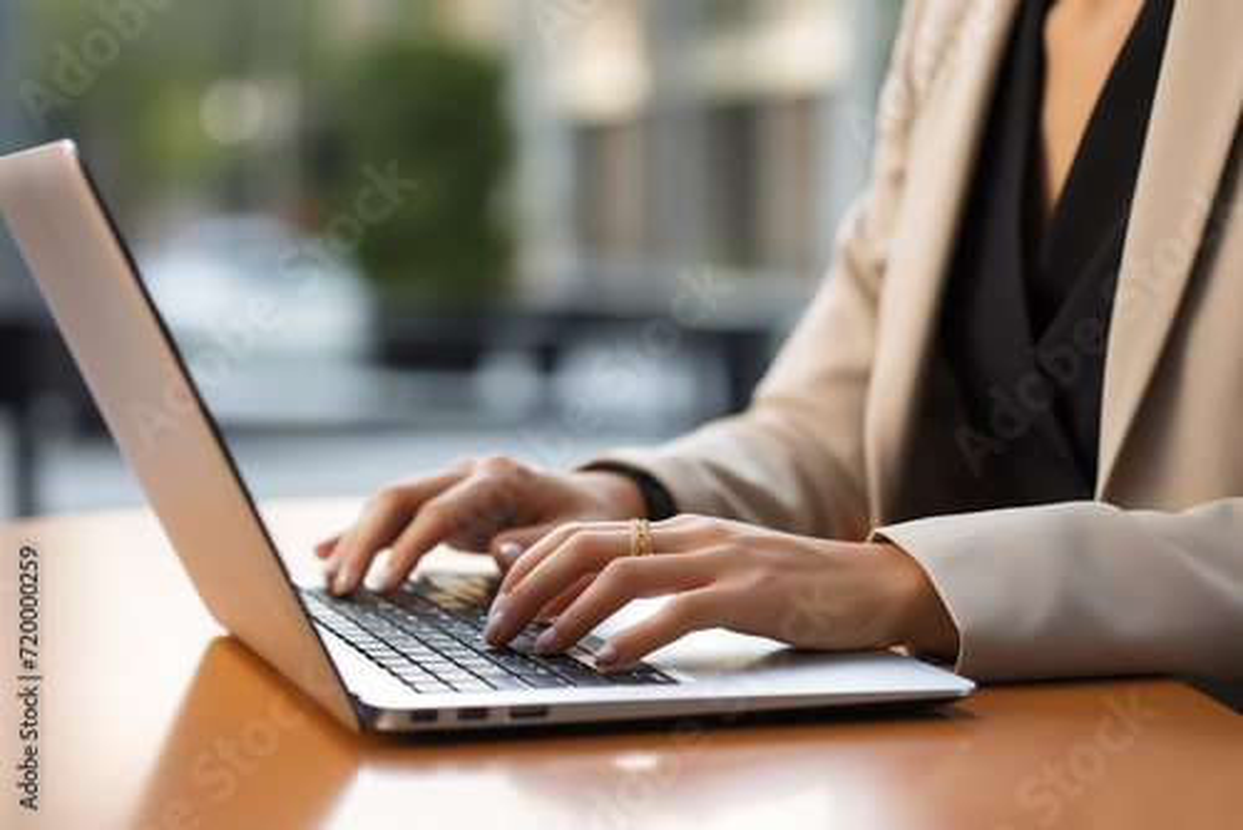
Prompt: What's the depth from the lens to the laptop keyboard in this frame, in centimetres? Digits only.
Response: 89.1

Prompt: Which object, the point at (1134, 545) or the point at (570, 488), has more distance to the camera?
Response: point at (570, 488)

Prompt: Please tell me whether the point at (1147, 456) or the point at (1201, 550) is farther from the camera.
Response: point at (1147, 456)

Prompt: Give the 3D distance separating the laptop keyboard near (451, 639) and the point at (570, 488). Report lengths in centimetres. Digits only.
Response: 23.6

